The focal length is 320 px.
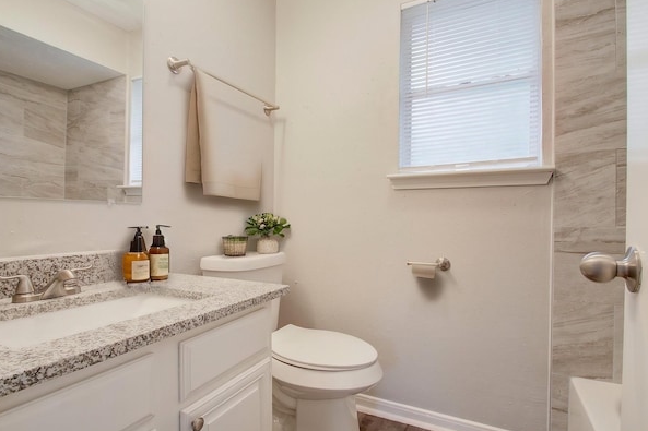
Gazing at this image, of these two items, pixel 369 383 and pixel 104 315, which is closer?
pixel 104 315

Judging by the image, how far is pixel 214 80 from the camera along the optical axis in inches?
55.6

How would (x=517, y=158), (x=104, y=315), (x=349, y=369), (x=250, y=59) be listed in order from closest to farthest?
(x=104, y=315)
(x=349, y=369)
(x=517, y=158)
(x=250, y=59)

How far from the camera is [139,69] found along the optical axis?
1.13 m

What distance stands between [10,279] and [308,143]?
132cm

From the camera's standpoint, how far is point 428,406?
57.3 inches

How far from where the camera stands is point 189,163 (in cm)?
132

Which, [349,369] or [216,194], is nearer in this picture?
[349,369]

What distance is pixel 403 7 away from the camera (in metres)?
1.55

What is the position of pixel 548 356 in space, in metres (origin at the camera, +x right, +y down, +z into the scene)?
(0.91, 0.57, 1.26)

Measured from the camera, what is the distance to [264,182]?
178 cm

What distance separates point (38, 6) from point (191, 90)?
51 cm

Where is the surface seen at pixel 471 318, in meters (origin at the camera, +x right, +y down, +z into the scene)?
(0.65, 0.45, 1.39)

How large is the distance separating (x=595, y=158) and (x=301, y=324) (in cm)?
152

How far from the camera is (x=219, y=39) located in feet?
4.91

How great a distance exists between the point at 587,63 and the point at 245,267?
1.56 metres

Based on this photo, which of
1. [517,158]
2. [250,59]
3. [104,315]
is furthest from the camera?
[250,59]

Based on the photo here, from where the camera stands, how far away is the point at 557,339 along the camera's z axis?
4.04ft

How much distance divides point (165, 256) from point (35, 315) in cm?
35

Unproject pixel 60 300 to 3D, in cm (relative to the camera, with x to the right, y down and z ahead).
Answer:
(-65, 21, 78)

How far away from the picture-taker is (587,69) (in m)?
1.21

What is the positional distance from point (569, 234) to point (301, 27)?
5.53ft

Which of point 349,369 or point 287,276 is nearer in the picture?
point 349,369
